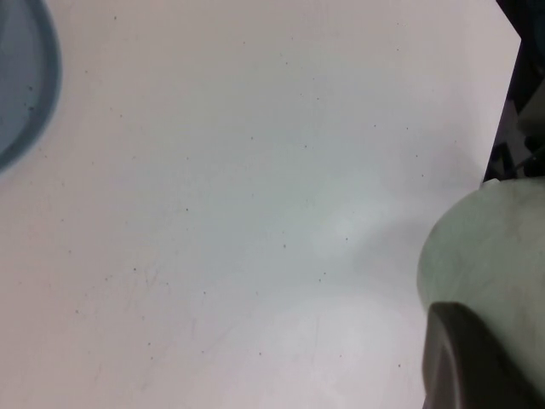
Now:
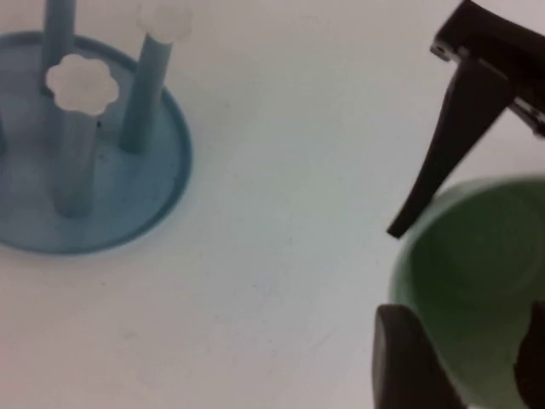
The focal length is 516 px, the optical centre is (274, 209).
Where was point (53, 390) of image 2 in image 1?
out of view
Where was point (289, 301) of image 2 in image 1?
[192, 287]
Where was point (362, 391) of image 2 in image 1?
[265, 399]
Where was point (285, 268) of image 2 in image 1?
[190, 246]
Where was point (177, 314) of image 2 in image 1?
[40, 300]
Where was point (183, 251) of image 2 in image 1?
[56, 213]
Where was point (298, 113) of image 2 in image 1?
[221, 55]
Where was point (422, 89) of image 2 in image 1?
[355, 54]
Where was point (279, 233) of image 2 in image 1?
[187, 201]
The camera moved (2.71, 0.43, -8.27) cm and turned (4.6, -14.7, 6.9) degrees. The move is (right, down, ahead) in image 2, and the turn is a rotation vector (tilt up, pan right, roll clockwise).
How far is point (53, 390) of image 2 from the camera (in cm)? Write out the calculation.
Match in image 1: out of view, so can't triangulate
Depth by eye ≈ 31.6 cm
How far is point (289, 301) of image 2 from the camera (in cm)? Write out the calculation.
Match in image 1: (192, 287)
Lens distortion: small
Without the rotation = (192, 287) rotated by (-4.6, 14.7, -6.9) degrees = (337, 331)
Disparity in x = 337 - 289 = 48 px
Pixels from centre = 337 - 274 = 63 px
Depth = (focal length · move right - pixels from centre · move ahead) / disparity = (516 · 2.71 - 63 · (-8.27)) / 48 = (1398.36 - (-521.01)) / 48 = 1919.37 / 48 = 40.0 cm
